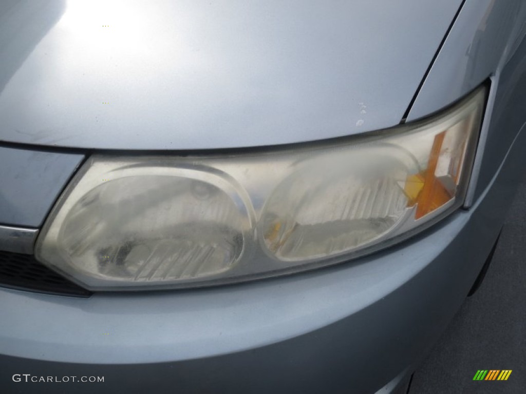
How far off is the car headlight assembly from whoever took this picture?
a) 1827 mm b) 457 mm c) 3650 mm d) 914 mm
d
